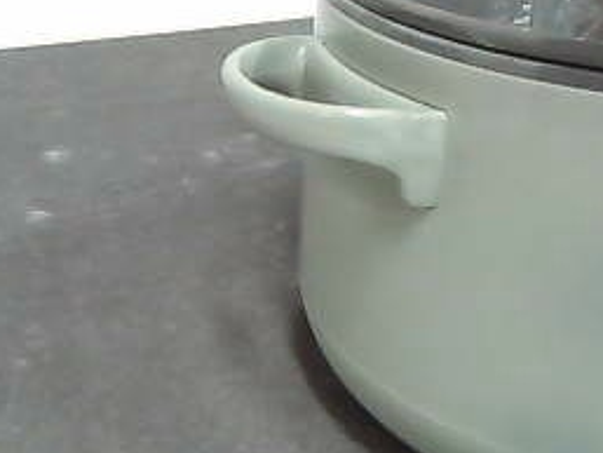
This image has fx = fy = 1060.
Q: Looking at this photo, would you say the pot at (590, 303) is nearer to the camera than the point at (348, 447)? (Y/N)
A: Y
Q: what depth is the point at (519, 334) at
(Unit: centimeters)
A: ~26.2 cm
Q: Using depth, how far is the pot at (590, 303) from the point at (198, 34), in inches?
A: ~21.4 in
